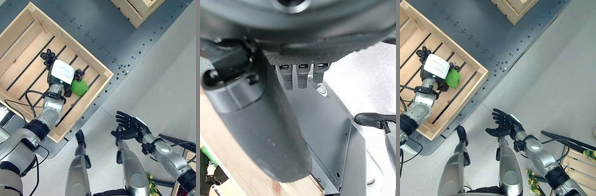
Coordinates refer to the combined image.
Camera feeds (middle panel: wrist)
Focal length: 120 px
### Between the spot at pixel (230, 129) and the spot at pixel (223, 128), how far is it in cm? Roughly is fine.
23

### Tell me the distance between the camera and the spot at pixel (373, 158). Answer in cm. Roughly is fine.
68

### What distance separates the spot at pixel (223, 128) from the camera in cm? Roughly is fine.
25

### Say whether the spot at pixel (268, 86) is located less than 8cm from the camera that shot this. (yes/no)
yes

### How far off is the spot at pixel (332, 160) from the spot at pixel (373, 158) in cm? Roughly is fine.
48

